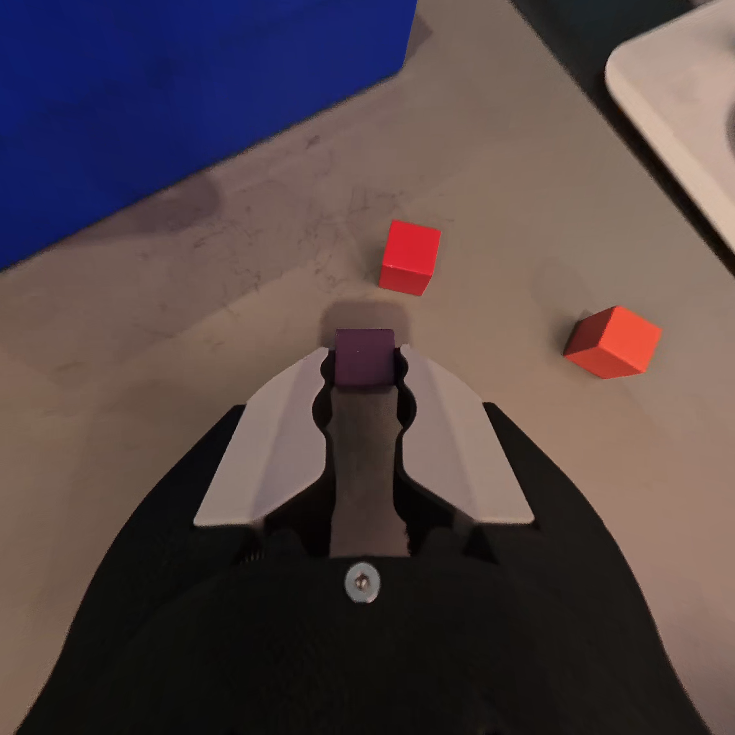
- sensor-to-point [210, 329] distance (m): 0.166
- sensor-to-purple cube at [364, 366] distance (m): 0.125
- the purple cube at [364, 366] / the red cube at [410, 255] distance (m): 0.063
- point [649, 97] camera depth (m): 0.199
